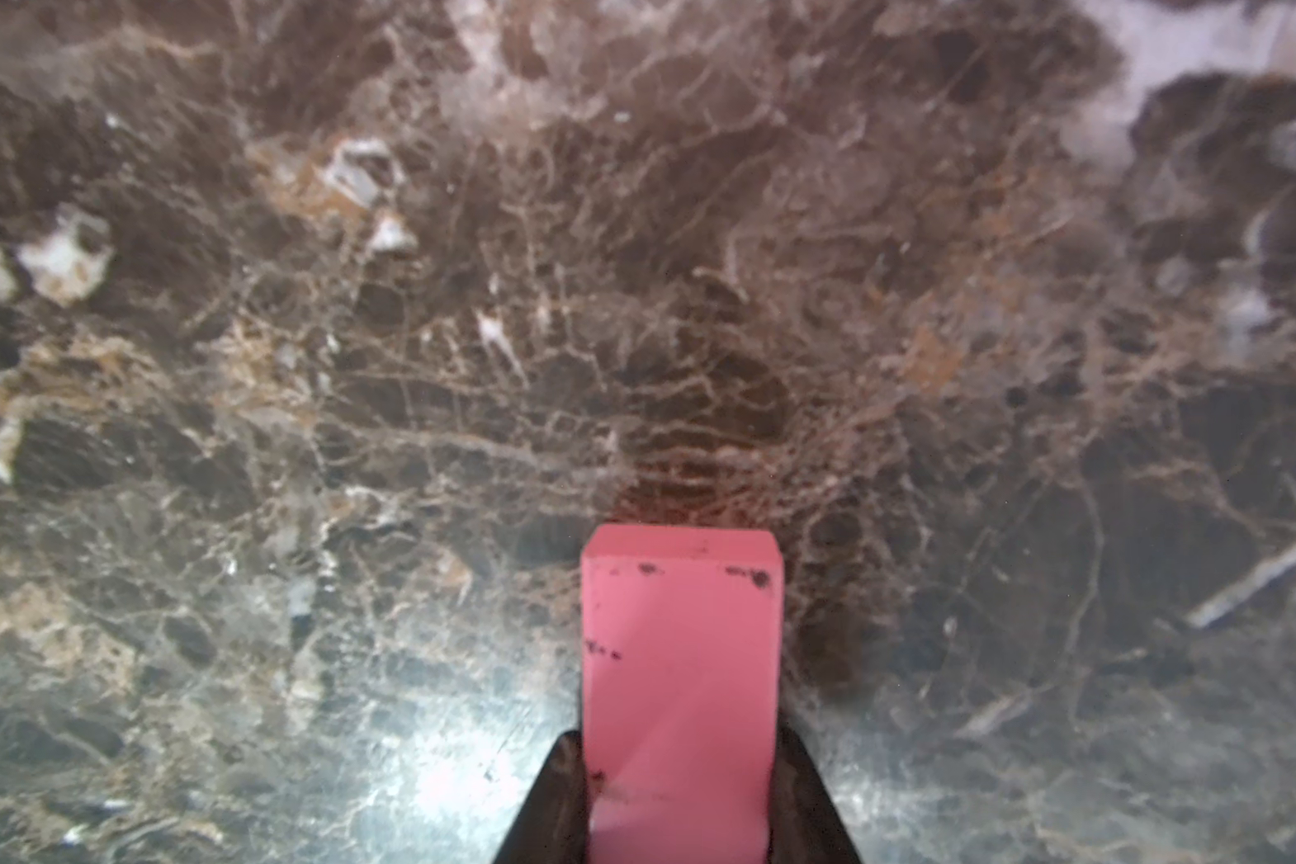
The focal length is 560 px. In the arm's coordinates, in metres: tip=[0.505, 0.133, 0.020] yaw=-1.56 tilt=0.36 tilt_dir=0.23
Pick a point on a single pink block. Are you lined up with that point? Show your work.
Single pink block: pixel (680, 658)
Where the gripper would land: (672, 755)
Error right in the image ≈ 0.002 m
Error up in the image ≈ 0.023 m
Image right, in the arm's axes = (cos(yaw), sin(yaw)) = (cos(-1.56), sin(-1.56)) = (0.011, -1.000)
Image up, in the arm's axes = (-sin(yaw), cos(yaw)) = (1.000, 0.011)
Move = error right × image right + error up × image up = 0.002 × (0.011, -1.000) + 0.023 × (1.000, 0.011) = (0.023, -0.002) m
Goal = tip + move = (0.505, 0.133) + (0.023, -0.002) = (0.528, 0.131) m
Distance to move = √(0.023² + (-0.002)²) = 0.023 m
Lined up (within 0.02 m)? 0.023 ≥ 0.02, so no
